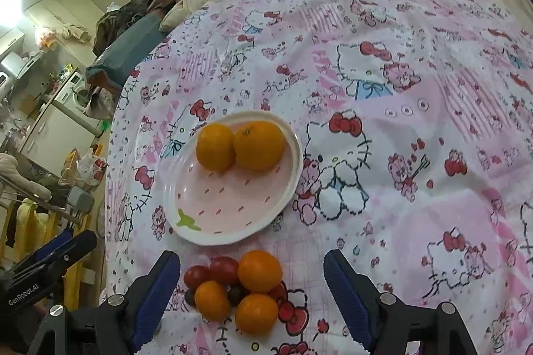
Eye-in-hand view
Please tell me the depth of the large orange at (259, 143) as seen from the camera. Answer in m. Tell me briefly.
0.25 m.

The large orange at (259, 143) — how wide is it in reality (m)? Tell me briefly.
Around 0.06 m across.

The pink cartoon-print bedspread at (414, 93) — depth (m)? Tell me briefly.
Estimated at 0.21 m.

